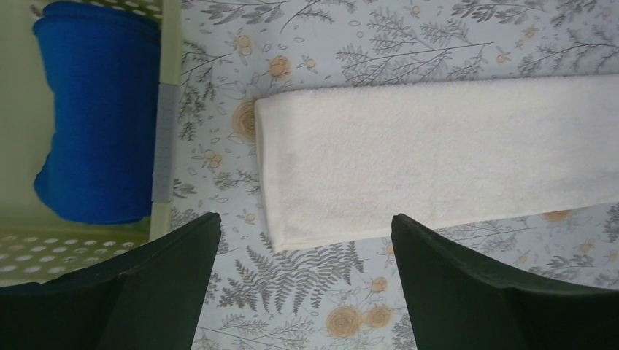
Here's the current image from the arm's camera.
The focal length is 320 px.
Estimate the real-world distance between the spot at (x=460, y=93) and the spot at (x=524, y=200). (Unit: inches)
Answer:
6.1in
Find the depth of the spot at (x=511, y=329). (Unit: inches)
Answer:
2.4in
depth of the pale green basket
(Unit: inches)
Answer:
8.0in
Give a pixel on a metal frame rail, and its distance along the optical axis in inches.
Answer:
I'd need a view that shows the metal frame rail, and this one doesn't.
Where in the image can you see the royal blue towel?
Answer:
(x=95, y=117)
